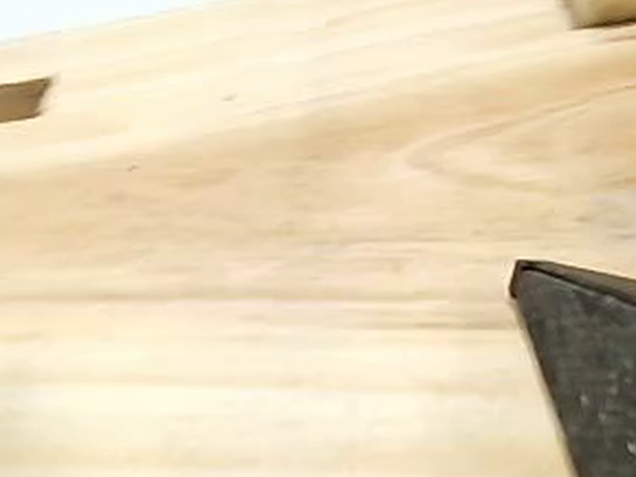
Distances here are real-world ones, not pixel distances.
Going straight from the spot at (434, 225) to the spot at (535, 425) covers 4 cm.
Measured from the camera, the farther of the spot at (535, 425) and the spot at (49, 278) is the spot at (49, 278).
The distance from the spot at (399, 75) to the spot at (454, 260) is 5 cm.
